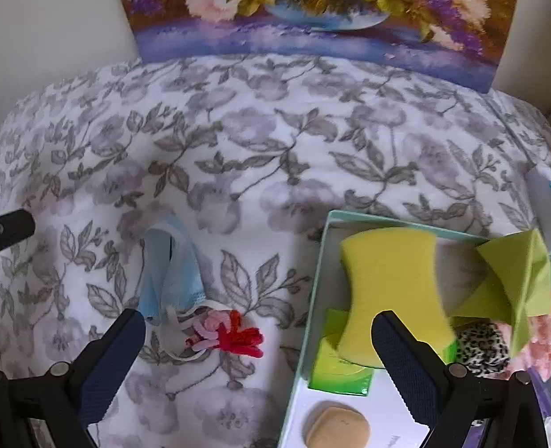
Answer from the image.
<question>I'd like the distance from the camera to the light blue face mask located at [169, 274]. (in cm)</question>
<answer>19.0 centimetres.</answer>
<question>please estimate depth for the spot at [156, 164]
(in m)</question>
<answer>0.289 metres.</answer>
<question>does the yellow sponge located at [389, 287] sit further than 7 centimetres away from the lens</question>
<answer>Yes.</answer>
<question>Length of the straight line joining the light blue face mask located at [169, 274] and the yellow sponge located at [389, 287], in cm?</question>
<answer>15.7 centimetres.</answer>
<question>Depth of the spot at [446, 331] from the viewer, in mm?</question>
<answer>151 millimetres.</answer>
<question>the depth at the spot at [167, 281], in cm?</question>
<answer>19.0 centimetres.</answer>
